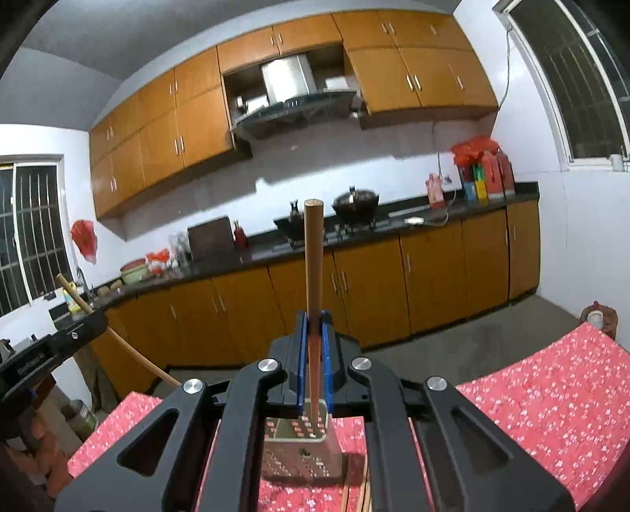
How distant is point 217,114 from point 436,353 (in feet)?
6.791

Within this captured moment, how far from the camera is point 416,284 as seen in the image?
1324 millimetres

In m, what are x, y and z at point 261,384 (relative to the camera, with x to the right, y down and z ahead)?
(-0.017, 0.042, 0.070)

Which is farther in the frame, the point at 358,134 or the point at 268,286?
the point at 358,134

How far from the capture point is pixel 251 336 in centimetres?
146.7

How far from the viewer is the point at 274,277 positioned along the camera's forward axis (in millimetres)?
1364

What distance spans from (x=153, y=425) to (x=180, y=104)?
200.3 cm

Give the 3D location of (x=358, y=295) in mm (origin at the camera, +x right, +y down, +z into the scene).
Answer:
(248, 223, 1358)

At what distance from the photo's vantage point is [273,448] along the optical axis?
7.97 inches

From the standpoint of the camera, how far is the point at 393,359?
1.303 m

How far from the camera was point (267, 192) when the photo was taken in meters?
1.825

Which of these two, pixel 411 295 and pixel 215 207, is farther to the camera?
pixel 215 207

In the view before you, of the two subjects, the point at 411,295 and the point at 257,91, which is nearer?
the point at 411,295

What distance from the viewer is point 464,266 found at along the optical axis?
1.275 m

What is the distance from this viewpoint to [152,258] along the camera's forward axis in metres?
1.881

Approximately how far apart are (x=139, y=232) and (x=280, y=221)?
161.6cm

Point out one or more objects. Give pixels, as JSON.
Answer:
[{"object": "small bottle", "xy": [595, 317]}]

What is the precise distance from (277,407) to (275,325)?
143.6cm
